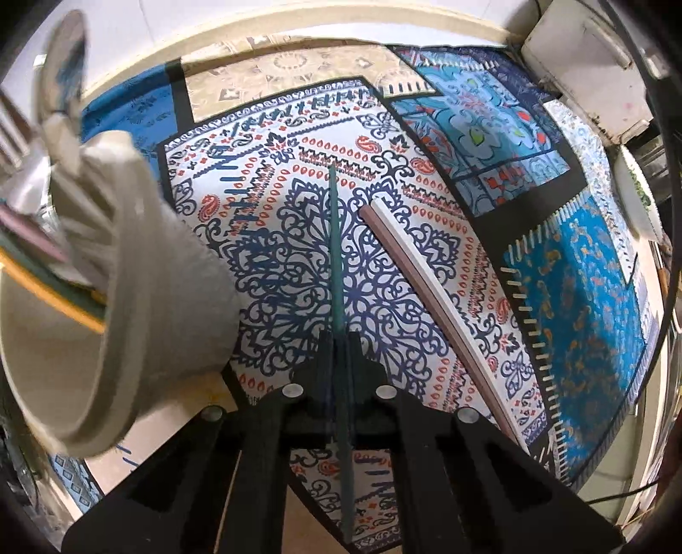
[request] Roughly how far is point (211, 178) from the white chopstick at (434, 287) in the actual scene? (Unit: cm)
[reply] 15.2
[request] How far is point (203, 95) from where the picture was taken? (Unit: cm)
[reply] 15.9
[request] Compute the depth of the beige utensil holder at (141, 277) in camera coordinates. (Unit: cm)
[reply] 4.1
[request] Determine whether point (366, 375) or point (284, 346) is closer to the camera.
[reply] point (366, 375)
[request] What's the camera's distance to the thin green chopstick at (335, 238)? (Unit: cm)
[reply] 14.0
[request] What depth does the camera see the white chopstick at (434, 287) at? (Unit: cm)
[reply] 14.4
[request] Estimate depth: point (244, 486). (Unit: cm)
[reply] 4.0
[request] What depth does the camera see point (211, 178) at? (Unit: cm)
[reply] 14.3
